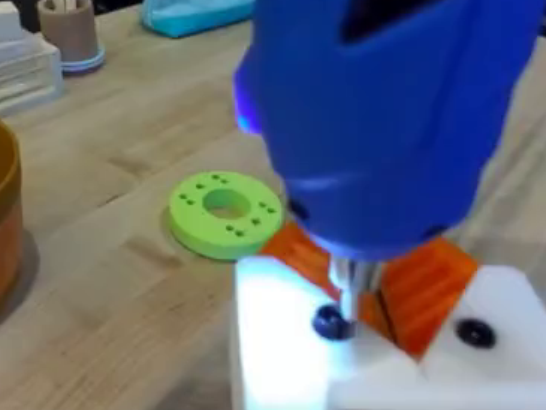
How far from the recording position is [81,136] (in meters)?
0.490

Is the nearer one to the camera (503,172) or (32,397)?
(32,397)

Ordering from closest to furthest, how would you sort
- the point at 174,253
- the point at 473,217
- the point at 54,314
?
the point at 54,314 < the point at 174,253 < the point at 473,217

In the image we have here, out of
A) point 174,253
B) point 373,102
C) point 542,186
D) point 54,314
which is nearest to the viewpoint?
point 373,102

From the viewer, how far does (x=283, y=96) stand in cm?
11.2

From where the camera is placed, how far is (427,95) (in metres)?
0.103

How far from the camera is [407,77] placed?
101mm

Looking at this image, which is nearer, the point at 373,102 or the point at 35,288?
the point at 373,102

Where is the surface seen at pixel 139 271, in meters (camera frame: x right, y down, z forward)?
(-0.094, 0.047, 0.375)

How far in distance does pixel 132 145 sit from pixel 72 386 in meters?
0.249

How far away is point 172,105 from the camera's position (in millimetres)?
558

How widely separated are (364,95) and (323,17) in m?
0.016

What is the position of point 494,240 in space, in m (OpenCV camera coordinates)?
(0.178, 0.028, 0.468)

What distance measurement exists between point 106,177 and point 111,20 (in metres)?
0.356

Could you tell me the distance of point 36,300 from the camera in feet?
1.118

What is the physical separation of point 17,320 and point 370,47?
1.001ft

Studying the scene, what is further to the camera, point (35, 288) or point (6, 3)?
point (6, 3)

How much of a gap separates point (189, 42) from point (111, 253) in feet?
1.285

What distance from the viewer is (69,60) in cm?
56.8

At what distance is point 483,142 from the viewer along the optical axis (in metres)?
0.118

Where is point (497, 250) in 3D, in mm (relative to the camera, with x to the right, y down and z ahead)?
(176, 36, 458)

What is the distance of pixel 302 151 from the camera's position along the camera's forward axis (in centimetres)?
11.7
